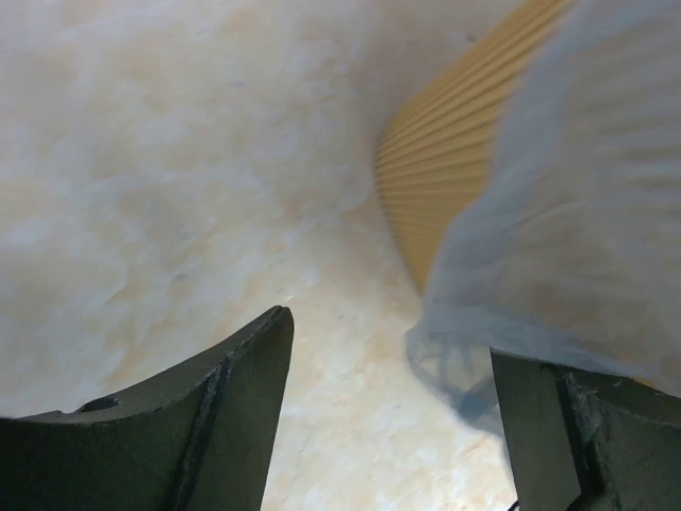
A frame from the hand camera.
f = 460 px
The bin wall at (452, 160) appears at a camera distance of 19.7 cm.
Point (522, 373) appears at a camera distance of 10.7 cm.
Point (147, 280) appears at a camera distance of 27.3 cm.
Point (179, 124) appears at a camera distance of 26.8 cm.
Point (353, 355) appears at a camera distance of 30.5 cm.
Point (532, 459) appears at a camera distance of 9.8 cm.
